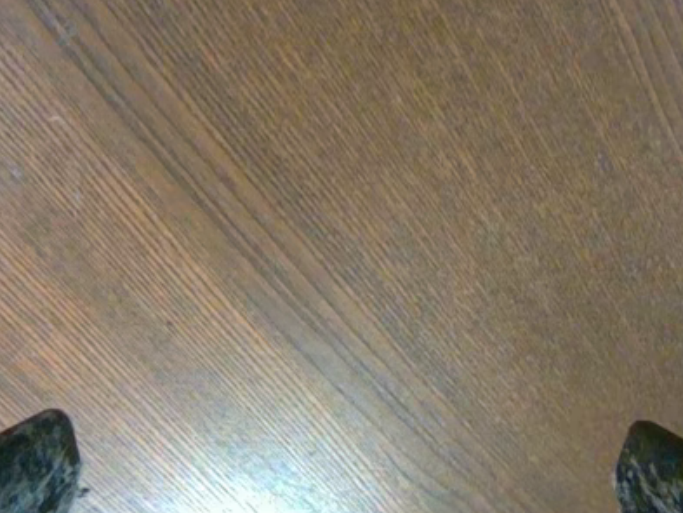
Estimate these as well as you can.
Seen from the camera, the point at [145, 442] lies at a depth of 22.4 cm.
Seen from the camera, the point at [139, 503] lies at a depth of 23.0 cm.
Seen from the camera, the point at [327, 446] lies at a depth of 23.6 cm.
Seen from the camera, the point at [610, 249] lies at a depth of 23.2 cm.
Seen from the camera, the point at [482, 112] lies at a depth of 21.0 cm.
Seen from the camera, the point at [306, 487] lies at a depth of 24.0 cm.
